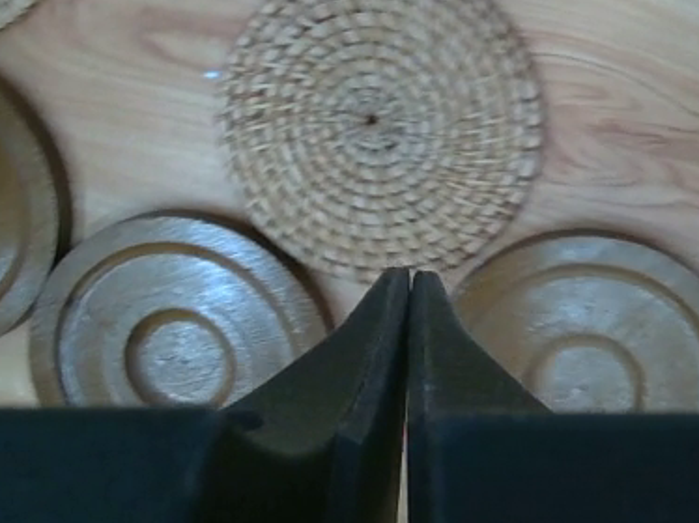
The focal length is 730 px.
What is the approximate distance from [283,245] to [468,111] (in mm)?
79

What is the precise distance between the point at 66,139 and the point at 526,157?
0.159 metres

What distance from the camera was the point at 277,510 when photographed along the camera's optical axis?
0.157 ft

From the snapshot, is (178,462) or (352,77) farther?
(352,77)

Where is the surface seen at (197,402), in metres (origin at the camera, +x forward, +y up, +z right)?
(0.279, -0.051, -0.054)

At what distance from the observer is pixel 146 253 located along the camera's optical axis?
26.5cm

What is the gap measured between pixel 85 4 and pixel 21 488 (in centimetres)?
24.7

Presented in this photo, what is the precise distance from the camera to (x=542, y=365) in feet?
0.816

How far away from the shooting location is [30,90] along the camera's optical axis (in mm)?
261

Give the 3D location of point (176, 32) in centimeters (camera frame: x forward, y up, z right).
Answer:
(24.5, 7.7, -5.7)

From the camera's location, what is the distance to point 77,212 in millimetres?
270

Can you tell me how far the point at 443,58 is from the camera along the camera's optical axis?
0.226 metres

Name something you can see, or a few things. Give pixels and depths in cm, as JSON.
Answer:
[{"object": "woven coaster", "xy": [382, 111], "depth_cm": 23.7}]

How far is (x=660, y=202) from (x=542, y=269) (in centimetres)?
4.5

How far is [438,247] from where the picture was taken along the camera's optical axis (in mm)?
246

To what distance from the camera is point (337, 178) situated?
0.247 meters

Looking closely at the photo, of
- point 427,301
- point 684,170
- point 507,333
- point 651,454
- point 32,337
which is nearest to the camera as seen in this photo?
point 651,454

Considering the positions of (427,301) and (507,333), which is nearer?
(427,301)
